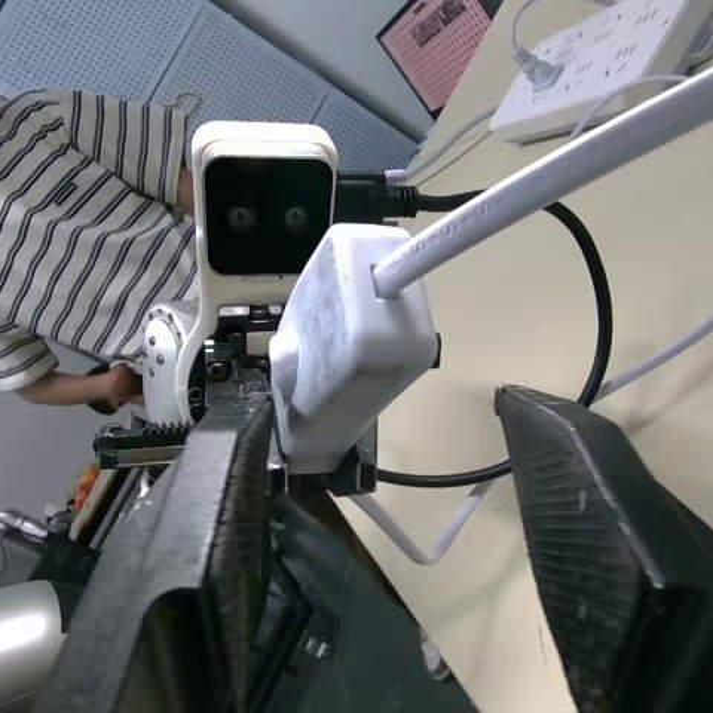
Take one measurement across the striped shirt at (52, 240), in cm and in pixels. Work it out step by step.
True size ~ 43.0 cm
Edge pixels: (40, 94), (62, 343)
Apparent size = sqrt((62 - 40)**2 + (343 - 94)**2) = 250 px
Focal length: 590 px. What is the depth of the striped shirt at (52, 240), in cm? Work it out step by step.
Depth = focal length * true size / apparent size = 590 * 43.0 / 250 = 101.5 cm
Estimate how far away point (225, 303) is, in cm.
20.1
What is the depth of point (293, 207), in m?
0.188
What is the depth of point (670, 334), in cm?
28.2
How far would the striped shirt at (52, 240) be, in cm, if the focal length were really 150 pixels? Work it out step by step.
Depth = focal length * true size / apparent size = 150 * 43.0 / 250 = 25.8 cm
